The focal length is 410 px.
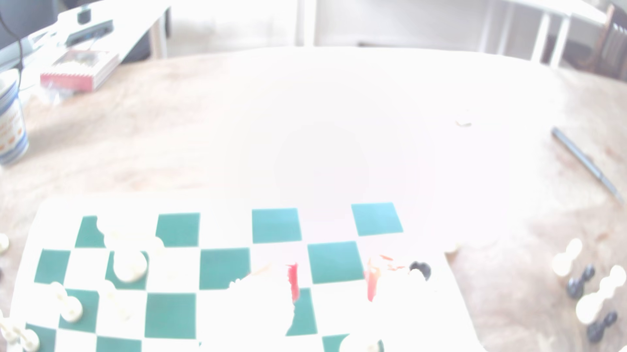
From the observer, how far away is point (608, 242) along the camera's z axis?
29.8 centimetres

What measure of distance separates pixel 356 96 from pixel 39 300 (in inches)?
15.55

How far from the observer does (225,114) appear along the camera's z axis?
40.5 centimetres

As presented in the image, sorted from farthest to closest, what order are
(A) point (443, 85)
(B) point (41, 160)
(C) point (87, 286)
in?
(A) point (443, 85) > (B) point (41, 160) > (C) point (87, 286)

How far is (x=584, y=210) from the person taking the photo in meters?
0.331

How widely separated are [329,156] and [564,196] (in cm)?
24.3

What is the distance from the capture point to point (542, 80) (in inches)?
22.96

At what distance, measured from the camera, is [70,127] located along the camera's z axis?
37.5 centimetres

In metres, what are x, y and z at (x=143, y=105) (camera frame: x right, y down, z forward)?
(-0.214, -0.091, 0.412)

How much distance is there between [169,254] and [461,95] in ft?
1.295

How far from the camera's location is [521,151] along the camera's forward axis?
400mm

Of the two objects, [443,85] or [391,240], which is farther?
[443,85]

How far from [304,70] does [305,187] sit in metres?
0.224

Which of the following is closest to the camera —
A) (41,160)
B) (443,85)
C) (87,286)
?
(87,286)

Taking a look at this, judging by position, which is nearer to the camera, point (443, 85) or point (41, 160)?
point (41, 160)

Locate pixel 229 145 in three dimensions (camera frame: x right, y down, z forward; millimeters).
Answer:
(-93, -36, 365)

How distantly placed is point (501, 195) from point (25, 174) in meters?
0.484

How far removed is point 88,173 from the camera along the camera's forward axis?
1.045ft

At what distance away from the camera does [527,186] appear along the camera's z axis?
13.88 inches

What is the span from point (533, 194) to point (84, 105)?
52.5 centimetres

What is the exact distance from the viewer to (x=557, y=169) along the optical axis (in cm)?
38.0

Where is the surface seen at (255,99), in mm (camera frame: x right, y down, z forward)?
(-81, -93, 430)

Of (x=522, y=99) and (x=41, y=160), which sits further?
(x=522, y=99)
